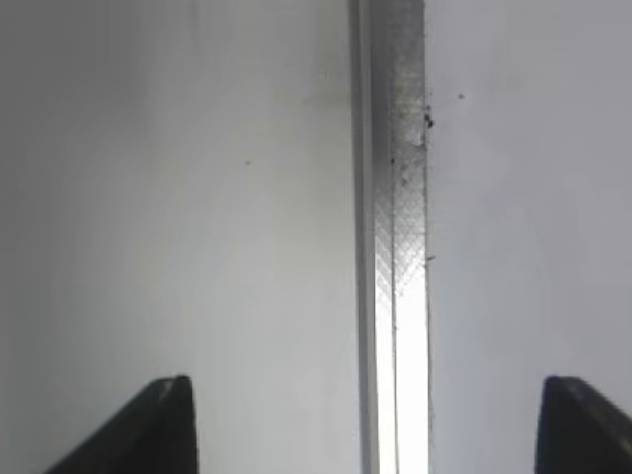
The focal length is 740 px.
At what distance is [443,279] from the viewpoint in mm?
224

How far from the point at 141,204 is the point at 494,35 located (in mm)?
114

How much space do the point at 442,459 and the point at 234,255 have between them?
93 millimetres

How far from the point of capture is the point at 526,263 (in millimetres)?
226

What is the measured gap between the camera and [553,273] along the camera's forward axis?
227 mm

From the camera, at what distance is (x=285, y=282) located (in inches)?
8.80

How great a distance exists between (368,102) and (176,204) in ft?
0.209

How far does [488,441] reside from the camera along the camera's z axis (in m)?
0.234

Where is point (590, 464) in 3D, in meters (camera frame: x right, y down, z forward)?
(0.035, 0.029, 0.095)

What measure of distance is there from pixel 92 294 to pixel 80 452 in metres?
0.129

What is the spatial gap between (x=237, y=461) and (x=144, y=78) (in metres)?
0.119

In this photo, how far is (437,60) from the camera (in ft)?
0.702

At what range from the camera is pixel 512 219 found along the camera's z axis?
223 mm

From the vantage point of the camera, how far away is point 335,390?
0.230 meters

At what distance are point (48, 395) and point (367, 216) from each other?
108 millimetres

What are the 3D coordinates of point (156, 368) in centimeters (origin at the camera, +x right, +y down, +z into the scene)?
(-4.8, 3.9, 22.4)

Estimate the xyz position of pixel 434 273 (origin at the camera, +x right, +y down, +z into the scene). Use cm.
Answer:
(3.6, 1.1, 22.4)

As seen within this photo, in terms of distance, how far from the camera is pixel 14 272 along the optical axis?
0.215m
